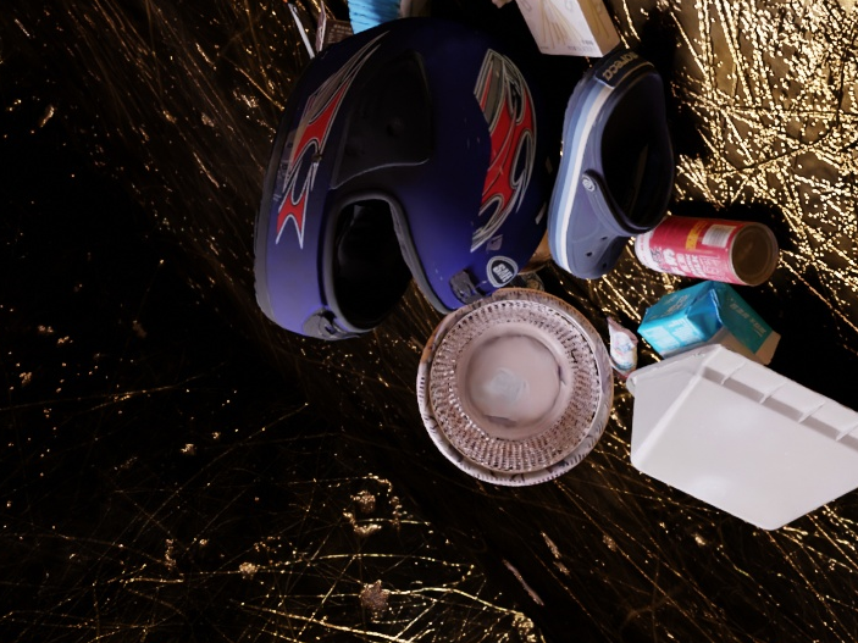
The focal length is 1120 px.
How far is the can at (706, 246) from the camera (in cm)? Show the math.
Opposite edges: (634, 243), (779, 256)
Physical span: about 12.7 cm
Span in the image = sqrt((779 - 634)^2 + (256 - 243)^2) = 146 px
Distance from the camera = focal length * physical span / span in the image = 1120 * 12.7 / 146 = 97.4 cm
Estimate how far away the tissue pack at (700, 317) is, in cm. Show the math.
Opposite edges: (638, 327), (780, 336)
Physical span: about 13.5 cm
Span in the image = sqrt((780 - 638)^2 + (336 - 327)^2) = 142 px
Distance from the camera = focal length * physical span / span in the image = 1120 * 13.5 / 142 = 106.5 cm
